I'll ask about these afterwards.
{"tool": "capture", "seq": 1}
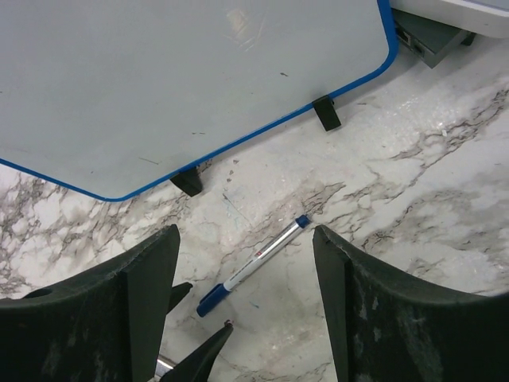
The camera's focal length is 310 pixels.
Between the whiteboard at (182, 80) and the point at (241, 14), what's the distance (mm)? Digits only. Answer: 58
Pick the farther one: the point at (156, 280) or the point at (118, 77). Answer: point at (118, 77)
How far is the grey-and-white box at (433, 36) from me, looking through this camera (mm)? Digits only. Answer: 180
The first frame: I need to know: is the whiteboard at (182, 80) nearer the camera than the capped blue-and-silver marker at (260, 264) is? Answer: Yes
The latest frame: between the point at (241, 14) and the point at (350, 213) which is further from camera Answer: point at (350, 213)
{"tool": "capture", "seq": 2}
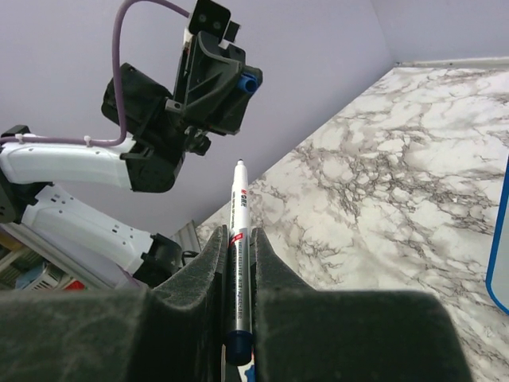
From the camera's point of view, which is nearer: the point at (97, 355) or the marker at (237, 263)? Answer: point at (97, 355)
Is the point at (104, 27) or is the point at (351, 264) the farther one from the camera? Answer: point at (104, 27)
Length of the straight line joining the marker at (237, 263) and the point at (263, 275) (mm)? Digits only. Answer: 30
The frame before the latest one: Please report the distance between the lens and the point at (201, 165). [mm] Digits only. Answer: 308
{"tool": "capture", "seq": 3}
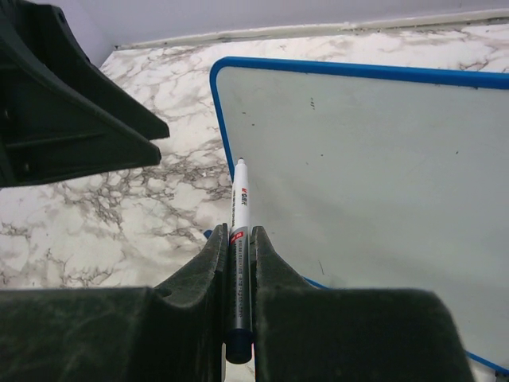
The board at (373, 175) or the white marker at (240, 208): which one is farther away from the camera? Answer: board
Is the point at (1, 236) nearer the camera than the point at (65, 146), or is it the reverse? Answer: point at (65, 146)
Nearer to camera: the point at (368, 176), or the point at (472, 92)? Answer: point at (472, 92)
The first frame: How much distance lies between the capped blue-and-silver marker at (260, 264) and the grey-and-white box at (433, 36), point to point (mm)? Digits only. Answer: 211
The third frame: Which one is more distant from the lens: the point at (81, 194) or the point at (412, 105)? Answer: point at (81, 194)
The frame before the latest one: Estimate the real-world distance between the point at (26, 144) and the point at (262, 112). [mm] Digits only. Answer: 546
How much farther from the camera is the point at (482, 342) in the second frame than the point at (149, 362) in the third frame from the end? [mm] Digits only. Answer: 199
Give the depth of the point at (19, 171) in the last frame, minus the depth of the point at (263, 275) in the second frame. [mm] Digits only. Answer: 84
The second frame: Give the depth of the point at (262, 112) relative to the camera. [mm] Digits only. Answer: 833
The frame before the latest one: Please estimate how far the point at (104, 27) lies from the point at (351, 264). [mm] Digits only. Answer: 666
